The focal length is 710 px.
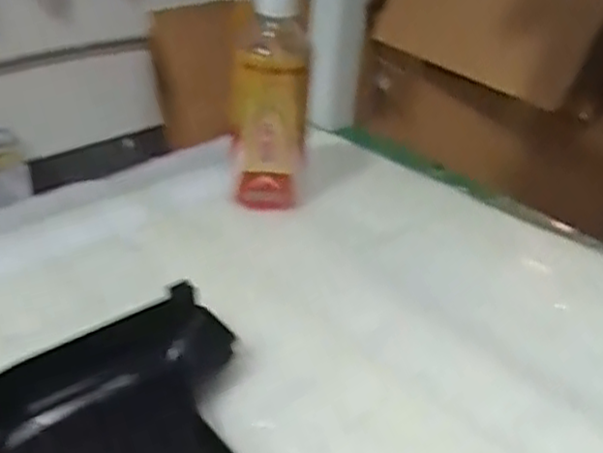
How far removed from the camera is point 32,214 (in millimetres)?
604

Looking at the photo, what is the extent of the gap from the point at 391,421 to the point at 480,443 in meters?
0.052

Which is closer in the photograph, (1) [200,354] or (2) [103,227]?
(1) [200,354]

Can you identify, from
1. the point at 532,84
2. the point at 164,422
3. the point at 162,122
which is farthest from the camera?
the point at 162,122

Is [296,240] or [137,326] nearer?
[137,326]

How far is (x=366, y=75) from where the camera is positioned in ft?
8.337

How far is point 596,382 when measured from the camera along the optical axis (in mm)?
469

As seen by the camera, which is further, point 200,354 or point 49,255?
point 49,255

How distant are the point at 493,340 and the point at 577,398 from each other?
65 millimetres

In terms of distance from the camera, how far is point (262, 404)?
0.430 m

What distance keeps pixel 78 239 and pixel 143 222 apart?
0.054 metres

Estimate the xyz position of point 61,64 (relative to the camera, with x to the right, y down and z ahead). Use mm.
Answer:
(-636, -429, 1875)

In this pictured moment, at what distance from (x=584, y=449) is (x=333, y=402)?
0.485 feet

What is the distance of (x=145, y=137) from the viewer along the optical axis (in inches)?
88.68

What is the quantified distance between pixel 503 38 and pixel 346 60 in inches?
32.39

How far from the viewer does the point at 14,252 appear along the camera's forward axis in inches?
22.12

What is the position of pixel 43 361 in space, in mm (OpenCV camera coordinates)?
(-148, 77, 407)

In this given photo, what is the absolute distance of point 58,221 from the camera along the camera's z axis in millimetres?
604

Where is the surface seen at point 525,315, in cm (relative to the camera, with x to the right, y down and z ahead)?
(16.1, 6.4, 51.8)

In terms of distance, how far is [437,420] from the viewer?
17.04 inches

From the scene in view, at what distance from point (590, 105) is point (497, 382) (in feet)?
3.688

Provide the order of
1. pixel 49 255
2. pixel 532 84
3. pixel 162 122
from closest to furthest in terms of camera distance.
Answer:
pixel 49 255, pixel 532 84, pixel 162 122

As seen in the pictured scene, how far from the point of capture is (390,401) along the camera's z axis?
17.44 inches
